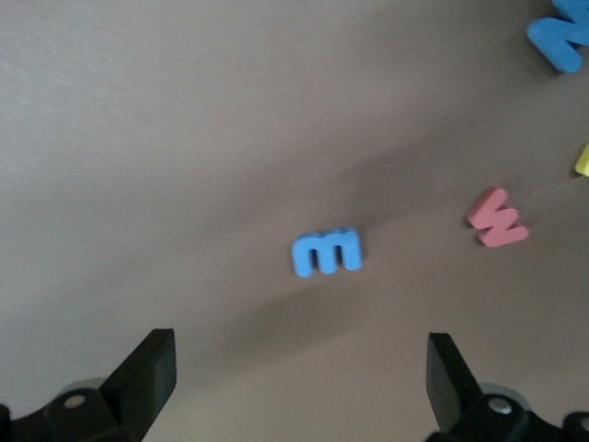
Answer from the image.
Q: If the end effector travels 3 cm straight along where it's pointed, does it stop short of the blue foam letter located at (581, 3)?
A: Yep
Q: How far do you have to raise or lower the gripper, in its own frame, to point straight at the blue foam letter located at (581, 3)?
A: 14.9 cm up
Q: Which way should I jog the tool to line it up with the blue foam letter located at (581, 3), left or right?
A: Right
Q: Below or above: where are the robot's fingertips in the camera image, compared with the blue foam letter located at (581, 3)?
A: Below
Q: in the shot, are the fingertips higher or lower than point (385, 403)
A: Higher
